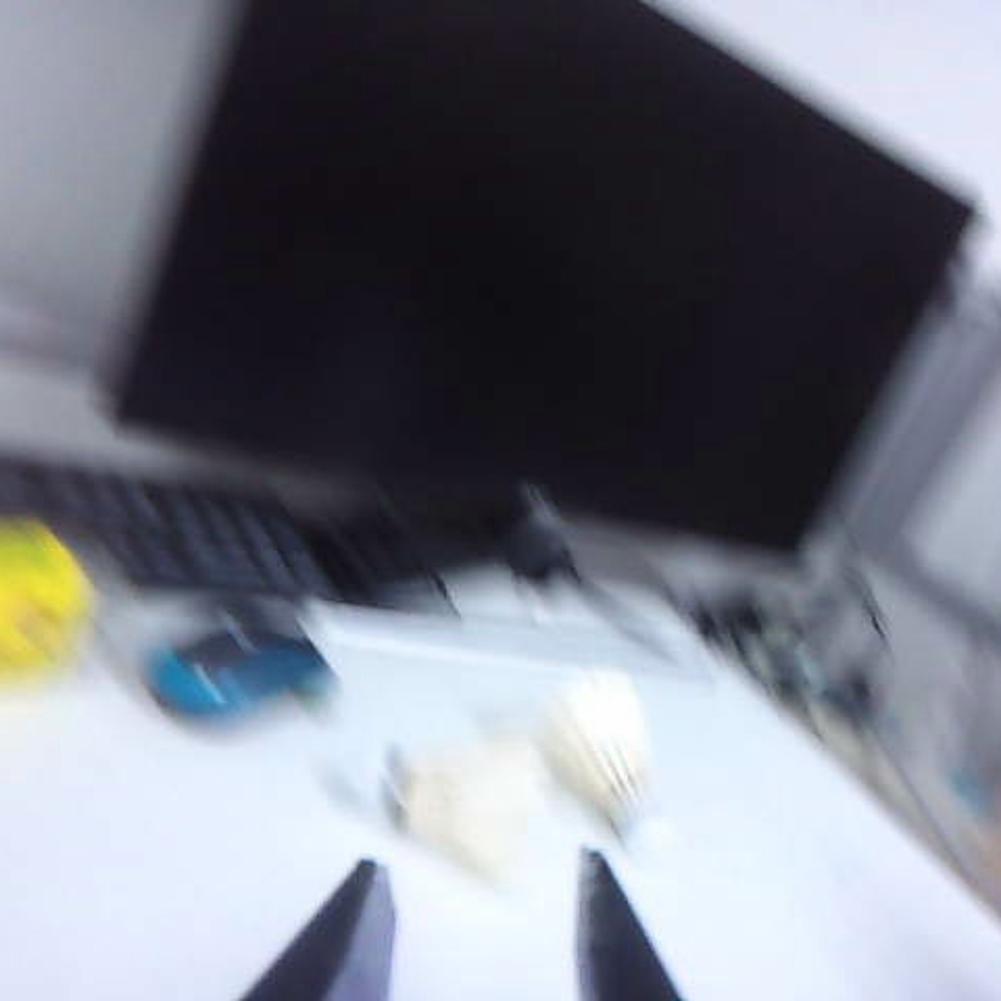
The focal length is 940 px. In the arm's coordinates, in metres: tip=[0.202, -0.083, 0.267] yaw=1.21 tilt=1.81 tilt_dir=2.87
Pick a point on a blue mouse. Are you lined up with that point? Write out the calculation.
Blue mouse: pixel (230, 672)
Spot straight below the gripper: below the picture
Gap right in the picture ≈ -0.092 m
Gap up in the picture ≈ 0.317 m
Picture right, in the arm's axes = (cos(yaw), sin(yaw)) = (cos(1.21), sin(1.21)) = (0.353, 0.936)
Picture up, in the arm's axes = (-sin(yaw), cos(yaw)) = (-0.936, 0.353)
Move = gap right × picture right + gap up × picture up = -0.092 × (0.353, 0.936) + 0.317 × (-0.936, 0.353) = (-0.329, 0.026) m
New position = tip + move = (0.202, -0.083) + (-0.329, 0.026) = (-0.127, -0.057) m
Length of the move = √((-0.329)² + 0.026²) = 0.330 m
Lined up (within 0.02 m)? 0.330 ≥ 0.02, so no
